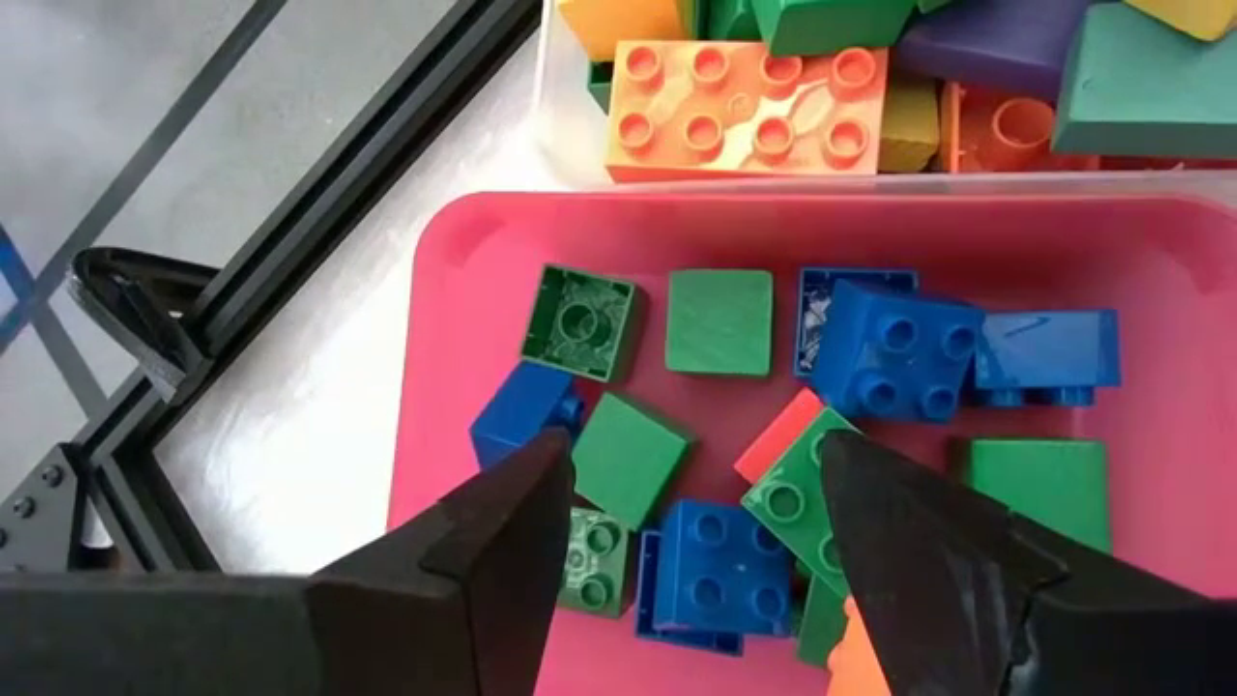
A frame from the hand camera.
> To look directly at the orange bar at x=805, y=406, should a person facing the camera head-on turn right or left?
left
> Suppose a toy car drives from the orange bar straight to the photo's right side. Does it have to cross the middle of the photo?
no
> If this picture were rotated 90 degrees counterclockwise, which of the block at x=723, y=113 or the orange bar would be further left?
the block
